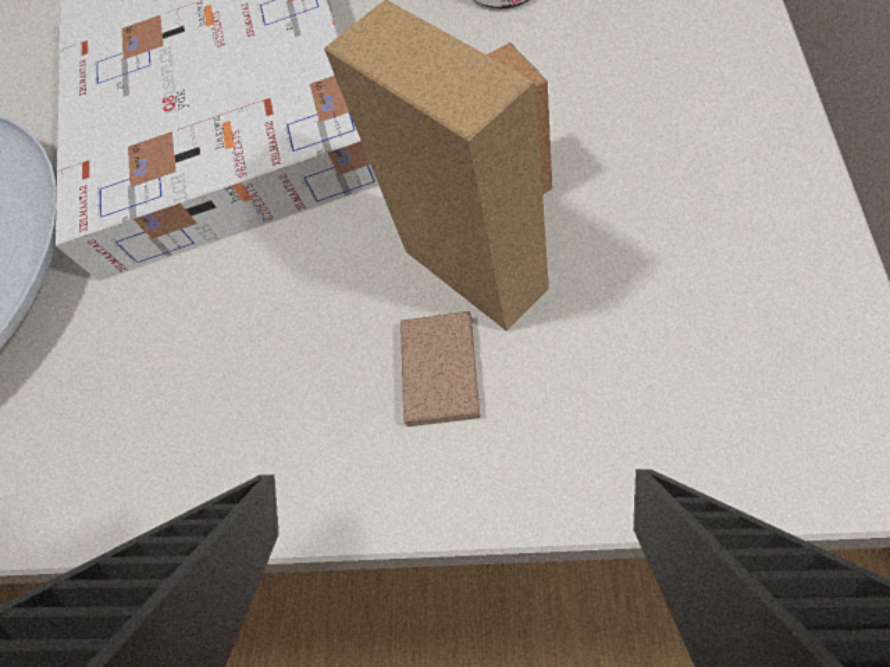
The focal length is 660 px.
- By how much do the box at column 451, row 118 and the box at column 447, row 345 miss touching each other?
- 0.2 inches
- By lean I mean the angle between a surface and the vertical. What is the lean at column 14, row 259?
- 90 degrees
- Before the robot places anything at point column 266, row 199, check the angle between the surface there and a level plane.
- 90 degrees
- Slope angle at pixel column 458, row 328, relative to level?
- 0 degrees
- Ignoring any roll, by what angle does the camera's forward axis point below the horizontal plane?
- 61 degrees
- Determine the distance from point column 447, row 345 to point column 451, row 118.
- 4.8 inches
